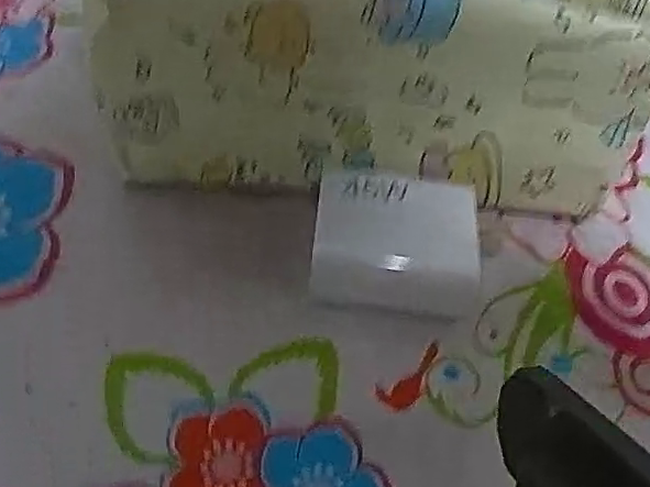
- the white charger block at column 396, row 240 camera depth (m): 0.219
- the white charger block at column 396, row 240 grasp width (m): 0.055
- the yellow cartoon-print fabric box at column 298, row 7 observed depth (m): 0.181
